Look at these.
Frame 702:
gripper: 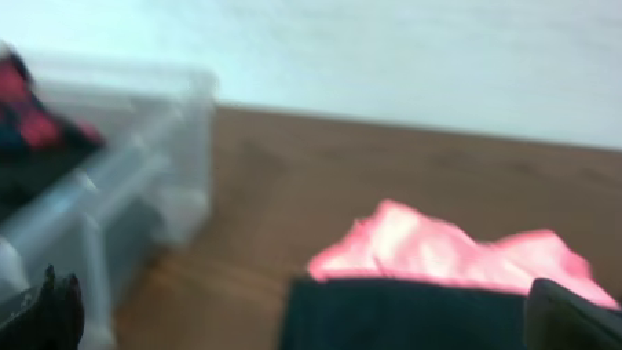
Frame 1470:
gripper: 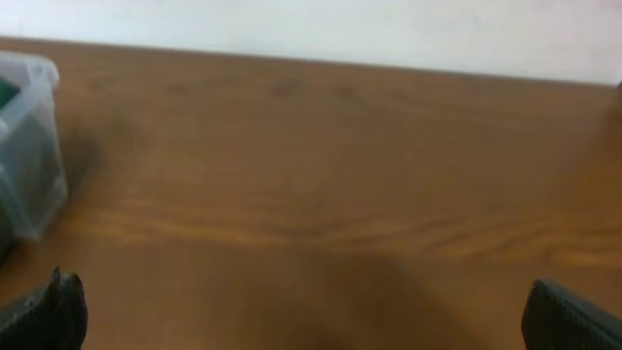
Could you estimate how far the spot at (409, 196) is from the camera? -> 47.9 cm
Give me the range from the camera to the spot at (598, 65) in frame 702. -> 52.7 cm
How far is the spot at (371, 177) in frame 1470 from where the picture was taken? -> 49.5 cm
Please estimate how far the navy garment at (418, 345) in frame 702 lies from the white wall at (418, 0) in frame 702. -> 42.7 cm
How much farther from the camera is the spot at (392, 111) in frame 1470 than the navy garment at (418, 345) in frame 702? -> 33.4 cm
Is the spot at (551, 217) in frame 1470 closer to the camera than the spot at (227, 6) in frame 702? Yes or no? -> yes
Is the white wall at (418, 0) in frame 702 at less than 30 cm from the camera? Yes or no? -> no
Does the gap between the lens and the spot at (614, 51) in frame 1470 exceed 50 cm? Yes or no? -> yes
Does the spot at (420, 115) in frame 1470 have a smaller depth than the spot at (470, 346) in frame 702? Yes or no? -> no
